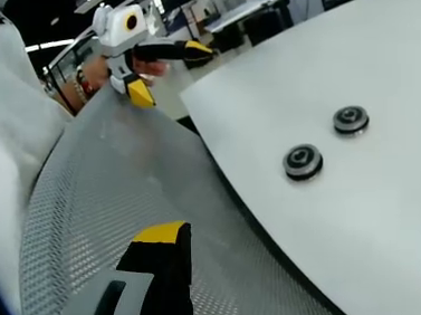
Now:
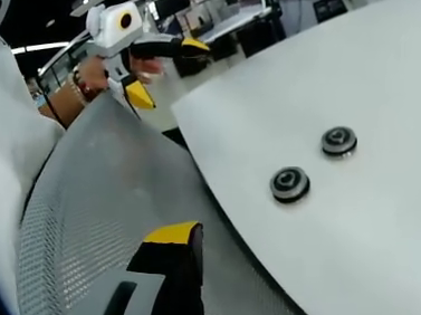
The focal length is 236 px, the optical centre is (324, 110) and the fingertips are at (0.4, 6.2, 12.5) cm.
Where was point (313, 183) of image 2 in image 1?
[326, 160]
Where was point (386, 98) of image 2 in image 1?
[396, 80]
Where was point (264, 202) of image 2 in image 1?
[276, 180]
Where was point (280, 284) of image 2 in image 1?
[299, 267]
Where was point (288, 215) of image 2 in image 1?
[301, 192]
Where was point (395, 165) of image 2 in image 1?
[407, 143]
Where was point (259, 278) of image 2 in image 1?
[275, 262]
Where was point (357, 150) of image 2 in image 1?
[369, 128]
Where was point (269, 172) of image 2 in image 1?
[282, 150]
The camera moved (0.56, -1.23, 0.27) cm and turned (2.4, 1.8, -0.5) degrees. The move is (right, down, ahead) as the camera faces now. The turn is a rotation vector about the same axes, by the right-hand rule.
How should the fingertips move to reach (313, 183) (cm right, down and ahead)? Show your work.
Match in image 1: (326, 160)
Lens distortion: too large to triangulate
Depth ≈ 25.7 cm
Right of the camera ≈ -1.3 cm
Down from the camera ≈ 8.1 cm
Offset = (right, down, depth) - fingertips = (-1.3, 8.1, 25.7) - (0.4, 6.2, 12.5) = (-1.7, 1.9, 13.2) cm
Is that point where the fingertips would close? no
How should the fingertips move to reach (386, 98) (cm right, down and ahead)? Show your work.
Match in image 1: (396, 80)
Lens distortion: small
Corrected for the turn = (396, 80) rotated by (-2.4, -1.8, 0.5) degrees = (388, 91)
Parallax in y = 91 - 98 = -7 px, too small to triangulate
Depth ≈ 36.1 cm
Right of the camera ≈ 9.7 cm
Down from the camera ≈ -1.9 cm
Offset = (right, down, depth) - fingertips = (9.7, -1.9, 36.1) - (0.4, 6.2, 12.5) = (9.3, -8.1, 23.6) cm
Is that point where the fingertips would close? no
